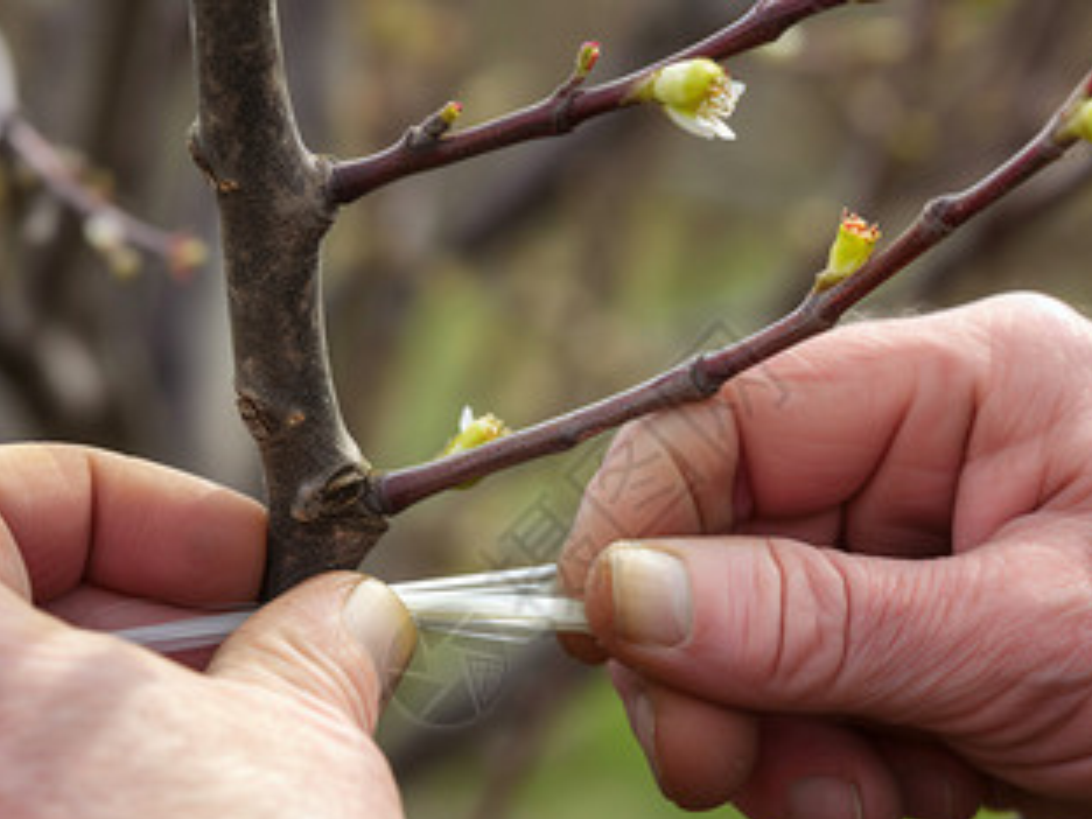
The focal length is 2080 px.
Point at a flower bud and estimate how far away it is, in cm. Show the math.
Position in the image: (694, 96)
Edge pixels: (645, 78), (733, 110)
Apparent size = sqrt((733 - 645)^2 + (110 - 78)^2) = 94 px
Real size: about 1.2 cm
Depth = focal length * real size / apparent size = 2080 * 1.2 / 94 = 26.6 cm
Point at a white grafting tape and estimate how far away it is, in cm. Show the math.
Position in the image: (428, 610)
Edge pixels: (113, 631), (575, 600)
Apparent size = sqrt((575 - 113)^2 + (631 - 600)^2) = 463 px
Real size: about 7.6 cm
Depth = focal length * real size / apparent size = 2080 * 7.6 / 463 = 34.1 cm
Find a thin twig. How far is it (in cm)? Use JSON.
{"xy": [761, 341], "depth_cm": 28.4}
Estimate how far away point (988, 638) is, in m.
0.335
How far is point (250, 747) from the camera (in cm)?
27.2
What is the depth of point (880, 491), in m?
0.384
